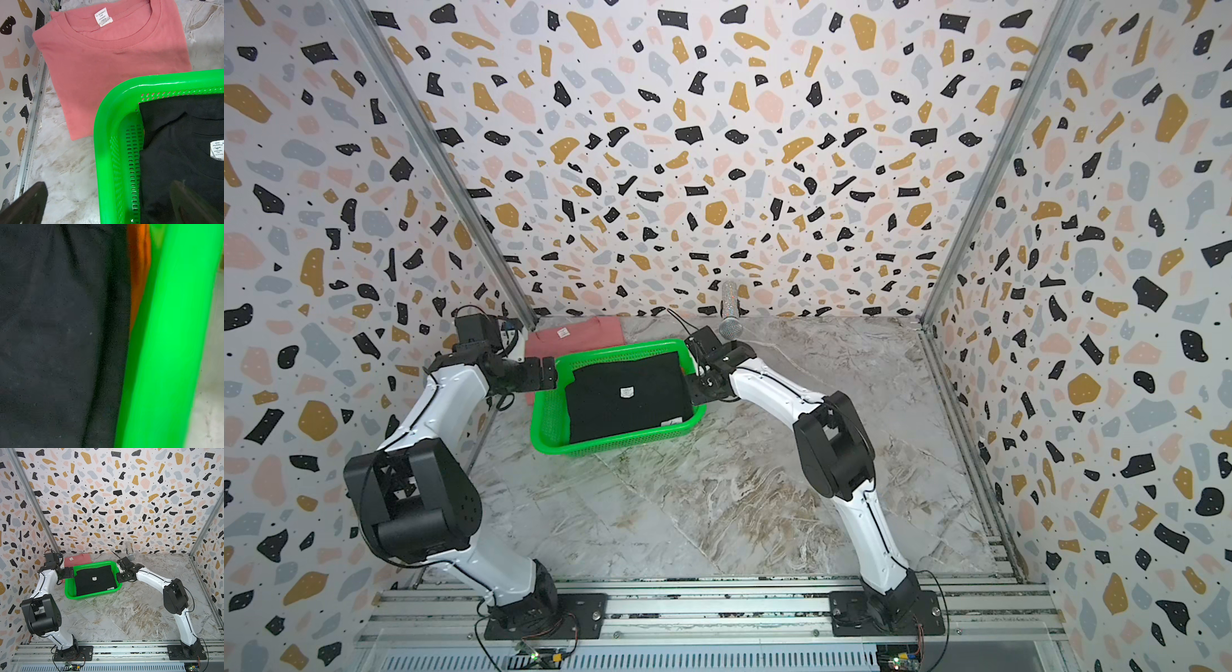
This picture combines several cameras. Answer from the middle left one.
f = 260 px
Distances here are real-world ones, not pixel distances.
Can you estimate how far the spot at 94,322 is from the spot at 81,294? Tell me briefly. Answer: Straight line: 1.5 cm.
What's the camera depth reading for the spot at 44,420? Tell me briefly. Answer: Depth: 14.5 cm.
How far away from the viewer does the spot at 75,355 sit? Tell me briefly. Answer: Roughly 14.5 cm.
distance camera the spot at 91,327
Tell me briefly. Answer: Its depth is about 14.2 cm.
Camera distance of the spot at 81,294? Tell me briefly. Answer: Its depth is about 14.4 cm.
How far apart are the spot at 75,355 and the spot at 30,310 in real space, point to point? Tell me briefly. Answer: Roughly 3.7 cm in a straight line.
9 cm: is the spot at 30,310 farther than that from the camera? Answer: Yes.
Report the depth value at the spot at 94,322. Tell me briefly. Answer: It's roughly 14.2 cm from the lens.
